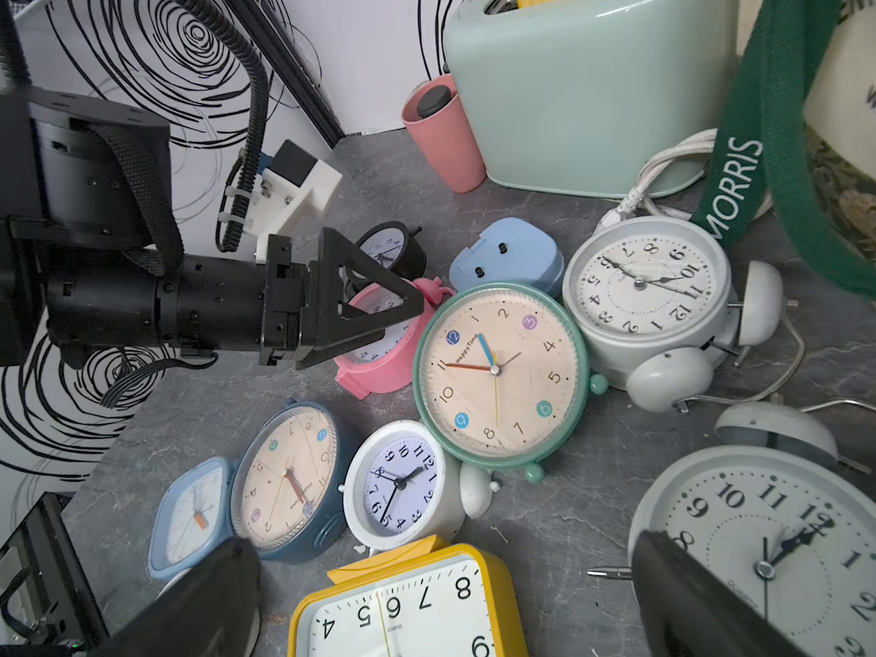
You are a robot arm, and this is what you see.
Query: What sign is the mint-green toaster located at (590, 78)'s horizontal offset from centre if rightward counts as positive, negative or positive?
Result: Positive
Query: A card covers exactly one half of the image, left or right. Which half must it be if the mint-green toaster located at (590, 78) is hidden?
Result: Right
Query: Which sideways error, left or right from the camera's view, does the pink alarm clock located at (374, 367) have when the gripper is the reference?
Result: Left
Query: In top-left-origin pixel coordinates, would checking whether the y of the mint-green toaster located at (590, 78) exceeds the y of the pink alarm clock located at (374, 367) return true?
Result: No
